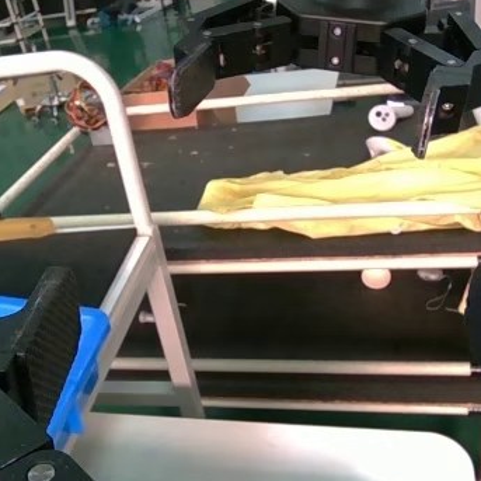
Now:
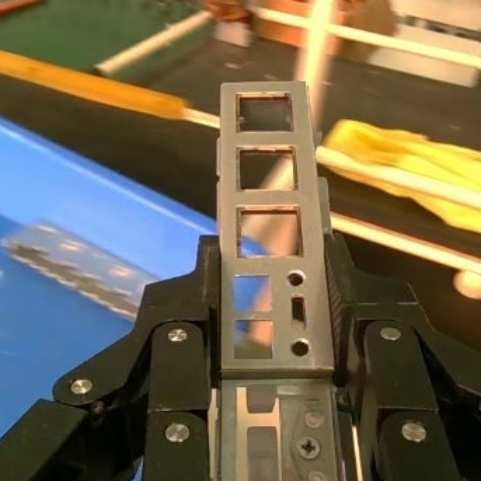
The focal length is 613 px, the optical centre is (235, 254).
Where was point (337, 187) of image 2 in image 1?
[215, 238]
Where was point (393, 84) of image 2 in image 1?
[249, 136]
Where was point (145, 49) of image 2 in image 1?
[30, 176]
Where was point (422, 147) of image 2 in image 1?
[275, 183]
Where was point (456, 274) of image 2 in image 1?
[360, 273]
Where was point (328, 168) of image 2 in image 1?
[205, 225]
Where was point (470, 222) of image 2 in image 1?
[327, 230]
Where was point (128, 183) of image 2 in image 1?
out of view
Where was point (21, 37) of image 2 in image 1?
out of view
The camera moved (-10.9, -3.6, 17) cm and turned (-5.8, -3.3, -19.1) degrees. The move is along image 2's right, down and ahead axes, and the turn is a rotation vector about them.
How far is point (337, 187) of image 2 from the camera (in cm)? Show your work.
Same point in image 1: (215, 238)
Lens distortion: small
Without the rotation = (215, 238) rotated by (5.8, 3.3, 19.1) degrees = (266, 177)
Shift in x = 266 - 337 = -71 px
Pixels from centre = 266 - 235 = 31 px
Depth = (focal length * move right - pixels from centre * move ahead) / shift = (613 * (-10.9) - 31 * 17) / (-71) = (-6681.7 - 527) / (-71) = -7208.7 / (-71) = 101.5 cm
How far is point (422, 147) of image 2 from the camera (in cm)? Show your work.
Same point in image 1: (275, 183)
Lens distortion: small
Without the rotation = (275, 183) rotated by (5.8, 3.3, 19.1) degrees = (343, 143)
Shift in x = 343 - 422 = -79 px
Pixels from centre = 343 - 235 = 108 px
Depth = (focal length * move right - pixels from centre * move ahead) / shift = (613 * (-10.9) - 108 * 17) / (-79) = (-6681.7 - 1836) / (-79) = -8517.7 / (-79) = 107.8 cm
